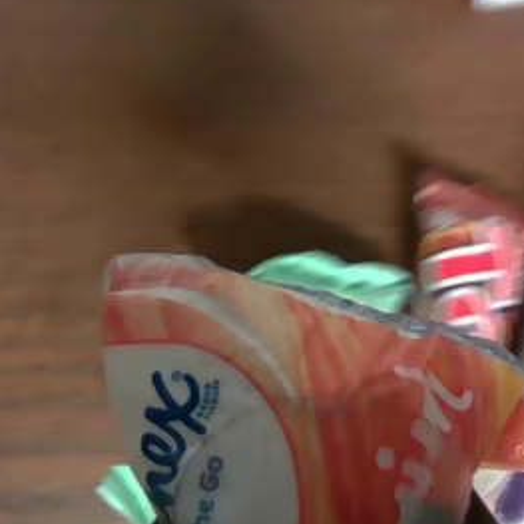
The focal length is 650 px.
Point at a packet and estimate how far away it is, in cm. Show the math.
Location: (311, 409)
Endpoints: (115, 414), (463, 510)
Span in the image = sqrt((463 - 115)^2 + (510 - 414)^2) = 361 px
Physical span ≈ 4.0 cm
Depth = focal length * physical span / span in the image = 650 * 4.0 / 361 = 7.2 cm
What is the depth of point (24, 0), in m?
0.25
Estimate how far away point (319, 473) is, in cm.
6.7
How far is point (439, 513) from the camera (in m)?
0.07
